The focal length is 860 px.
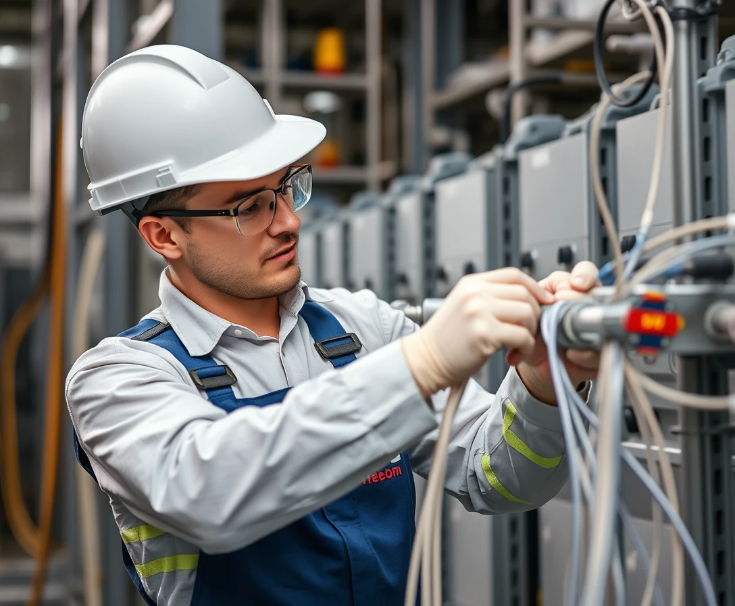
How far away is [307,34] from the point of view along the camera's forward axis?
16.6ft

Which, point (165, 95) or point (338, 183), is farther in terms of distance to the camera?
point (338, 183)

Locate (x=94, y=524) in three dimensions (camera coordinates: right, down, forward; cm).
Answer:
(-94, 76, 295)

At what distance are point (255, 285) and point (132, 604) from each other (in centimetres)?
206

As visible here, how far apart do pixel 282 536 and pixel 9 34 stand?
5.10m

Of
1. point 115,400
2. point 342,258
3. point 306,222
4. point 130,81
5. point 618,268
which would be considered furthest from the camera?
point 306,222

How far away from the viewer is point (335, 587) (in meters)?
1.01

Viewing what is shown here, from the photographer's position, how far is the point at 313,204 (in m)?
3.72

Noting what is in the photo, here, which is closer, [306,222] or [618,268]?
[618,268]

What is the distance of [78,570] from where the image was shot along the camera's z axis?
333cm

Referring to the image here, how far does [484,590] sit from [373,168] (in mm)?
2847

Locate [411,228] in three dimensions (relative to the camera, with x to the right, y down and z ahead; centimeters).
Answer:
(12, -20, 228)

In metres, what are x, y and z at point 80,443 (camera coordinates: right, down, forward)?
(-0.37, 0.18, 1.09)

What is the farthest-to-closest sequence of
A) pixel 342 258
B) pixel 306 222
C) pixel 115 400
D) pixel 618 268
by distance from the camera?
pixel 306 222 > pixel 342 258 > pixel 115 400 > pixel 618 268

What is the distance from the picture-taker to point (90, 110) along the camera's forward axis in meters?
1.15

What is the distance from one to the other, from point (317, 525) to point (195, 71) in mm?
588

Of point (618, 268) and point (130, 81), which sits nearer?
point (618, 268)

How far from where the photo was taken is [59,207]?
4102mm

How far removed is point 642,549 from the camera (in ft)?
2.46

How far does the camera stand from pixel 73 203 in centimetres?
325

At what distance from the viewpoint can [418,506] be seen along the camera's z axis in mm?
2340

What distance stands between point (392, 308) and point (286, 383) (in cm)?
23

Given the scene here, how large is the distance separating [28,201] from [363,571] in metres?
4.66
